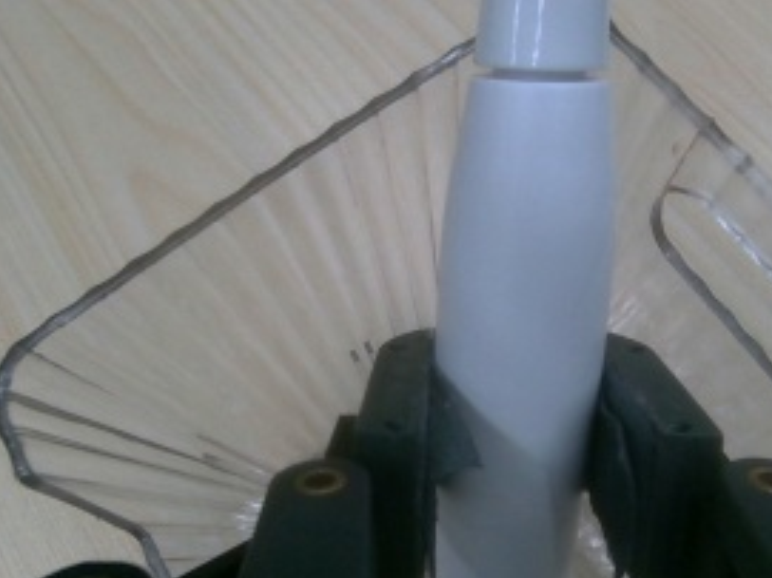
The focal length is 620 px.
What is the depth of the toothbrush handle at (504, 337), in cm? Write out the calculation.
Physical span ≈ 2.3 cm
Opposite edges: (438, 333), (606, 344)
Apparent span = √((606 − 438)² + (344 − 333)²) = 168 px
Distance = focal length × physical span ÷ apparent span = 620 × 2.3 ÷ 168 = 8.5 cm
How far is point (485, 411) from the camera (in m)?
0.09
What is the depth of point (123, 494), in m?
0.17
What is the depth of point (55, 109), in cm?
21.4
